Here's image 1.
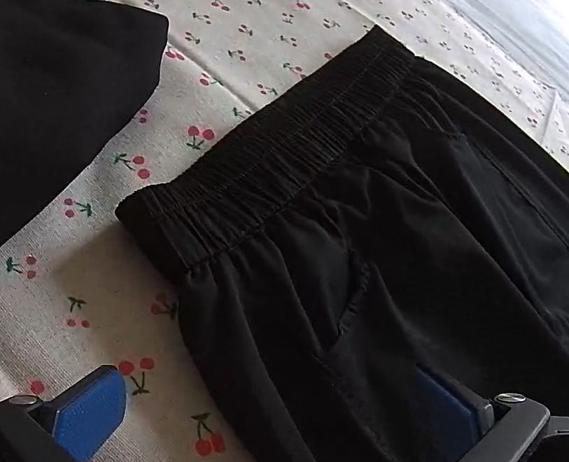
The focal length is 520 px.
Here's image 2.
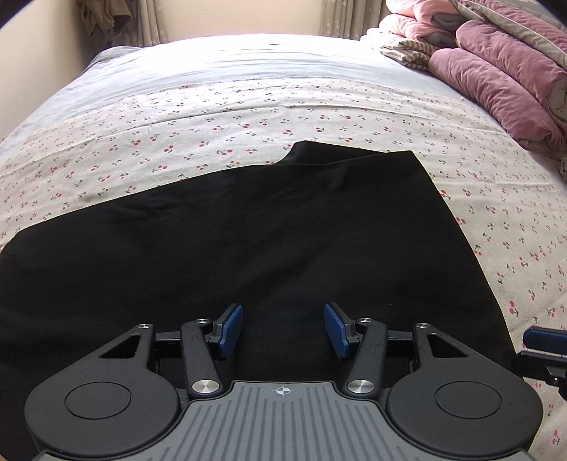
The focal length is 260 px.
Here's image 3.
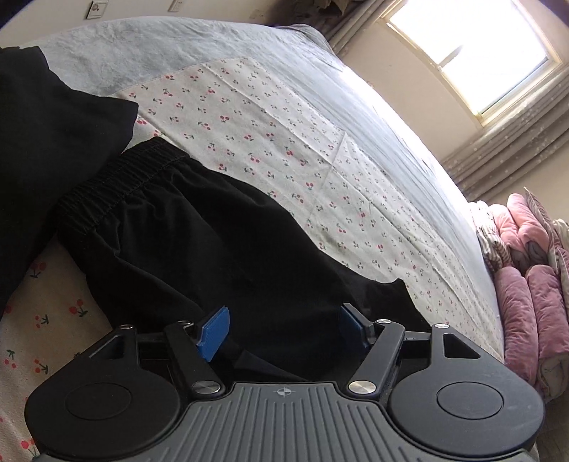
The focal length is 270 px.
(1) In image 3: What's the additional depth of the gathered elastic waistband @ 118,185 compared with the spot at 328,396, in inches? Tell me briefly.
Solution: About 4.1 inches further away.
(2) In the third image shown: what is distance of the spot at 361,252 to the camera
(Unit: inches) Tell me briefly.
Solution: Close to 14.3 inches.
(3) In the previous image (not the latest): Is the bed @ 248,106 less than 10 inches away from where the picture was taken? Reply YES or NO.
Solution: NO
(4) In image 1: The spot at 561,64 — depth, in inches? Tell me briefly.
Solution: Approximately 24.2 inches.
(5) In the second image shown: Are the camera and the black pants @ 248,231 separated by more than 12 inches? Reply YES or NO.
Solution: NO
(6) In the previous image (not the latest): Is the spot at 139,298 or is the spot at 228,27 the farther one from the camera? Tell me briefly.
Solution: Farther: the spot at 228,27
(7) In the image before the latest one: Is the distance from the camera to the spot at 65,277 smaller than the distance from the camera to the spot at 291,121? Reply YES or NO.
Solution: YES
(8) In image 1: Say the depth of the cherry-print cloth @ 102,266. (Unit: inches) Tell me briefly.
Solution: Around 7.6 inches.
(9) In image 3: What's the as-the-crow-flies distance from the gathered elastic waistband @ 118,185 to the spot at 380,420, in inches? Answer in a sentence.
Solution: I'd say 7.8 inches.
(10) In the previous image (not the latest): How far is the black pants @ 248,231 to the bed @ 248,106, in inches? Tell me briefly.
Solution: ~10.5 inches
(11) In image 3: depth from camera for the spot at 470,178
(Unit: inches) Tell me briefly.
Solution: Looks like 78.2 inches.
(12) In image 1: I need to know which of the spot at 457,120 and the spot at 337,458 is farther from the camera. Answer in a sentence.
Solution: The spot at 457,120 is the farther one.
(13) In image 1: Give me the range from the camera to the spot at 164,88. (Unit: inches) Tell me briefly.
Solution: 10.2 inches.
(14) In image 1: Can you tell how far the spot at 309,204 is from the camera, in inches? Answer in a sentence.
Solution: It's 9.5 inches away.
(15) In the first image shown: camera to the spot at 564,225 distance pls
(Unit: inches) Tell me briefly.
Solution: Approximately 14.0 inches.
